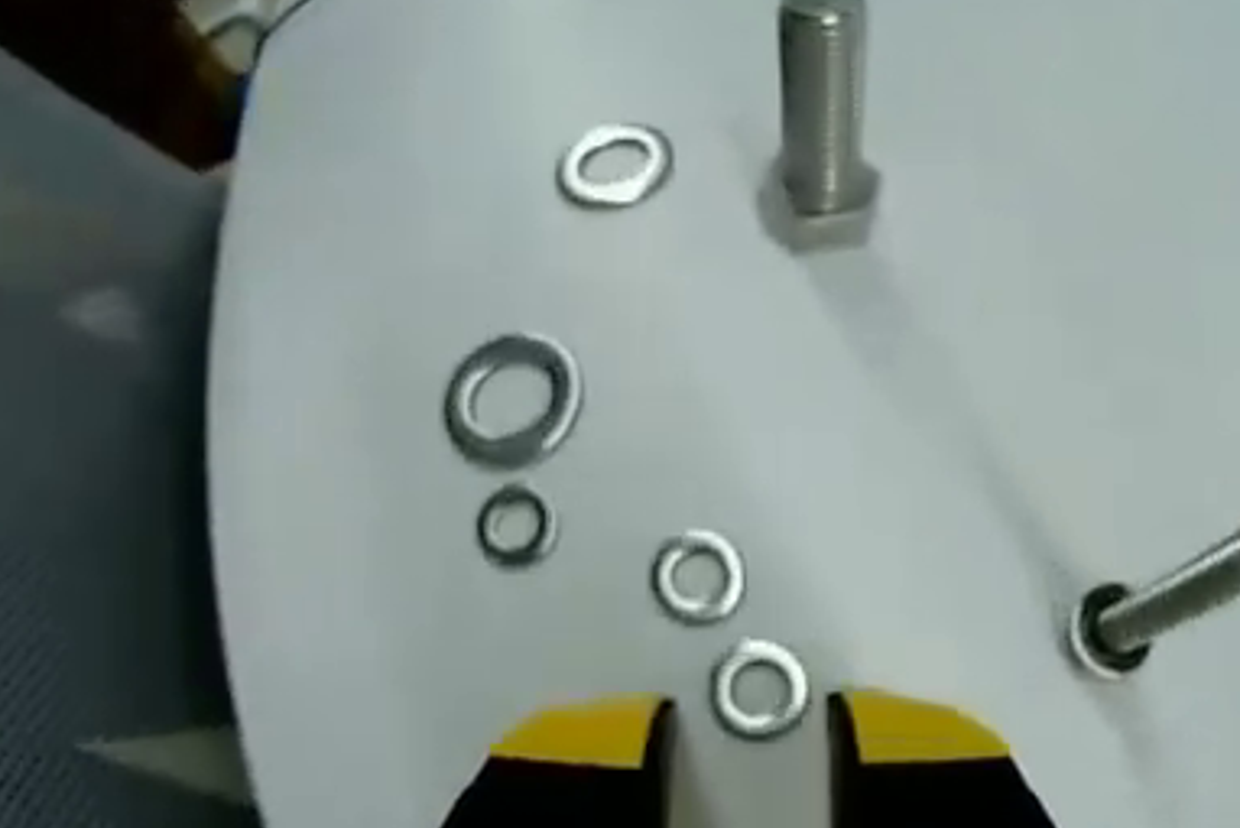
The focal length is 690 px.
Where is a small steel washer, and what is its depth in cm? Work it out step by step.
Pixel: (693, 543)
Edge pixels: (699, 530), (699, 625)
Size in pixels = 625 - 530 = 95 px
True size: about 2.0 cm
Distance from the camera = focal length * true size / size in pixels = 690 * 2.0 / 95 = 14.5 cm
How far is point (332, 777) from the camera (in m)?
0.119
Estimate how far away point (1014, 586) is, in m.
0.129
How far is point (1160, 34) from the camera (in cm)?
22.6
